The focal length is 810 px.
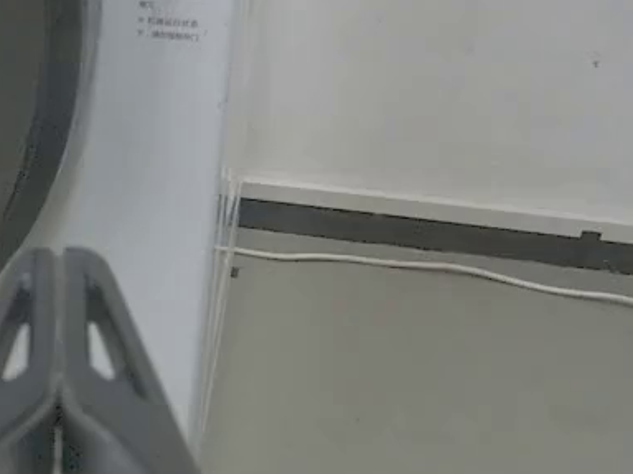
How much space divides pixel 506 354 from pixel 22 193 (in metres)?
0.674

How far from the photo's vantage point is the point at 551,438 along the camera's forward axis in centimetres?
84.7

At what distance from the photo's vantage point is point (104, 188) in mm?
416

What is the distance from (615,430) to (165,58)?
2.130ft

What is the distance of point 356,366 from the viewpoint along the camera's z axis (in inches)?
34.90

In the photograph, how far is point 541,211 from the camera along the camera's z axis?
3.393 ft

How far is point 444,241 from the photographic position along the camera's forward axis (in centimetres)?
104.9

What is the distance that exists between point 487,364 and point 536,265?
0.615ft

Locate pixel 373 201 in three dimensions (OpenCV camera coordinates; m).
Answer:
(0.061, -0.041, 1.023)

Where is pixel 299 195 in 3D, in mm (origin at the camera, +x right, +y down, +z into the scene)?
(-23, -50, 1015)

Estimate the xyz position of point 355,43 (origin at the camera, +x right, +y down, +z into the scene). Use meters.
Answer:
(0.038, -0.209, 0.929)

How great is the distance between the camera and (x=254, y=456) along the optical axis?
0.759m

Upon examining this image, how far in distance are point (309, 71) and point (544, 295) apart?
0.366 meters

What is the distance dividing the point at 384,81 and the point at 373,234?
192 millimetres

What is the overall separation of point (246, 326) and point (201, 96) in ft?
1.786

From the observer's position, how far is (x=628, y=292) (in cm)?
104.7

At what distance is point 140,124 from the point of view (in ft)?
1.300

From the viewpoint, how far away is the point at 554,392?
90.2cm
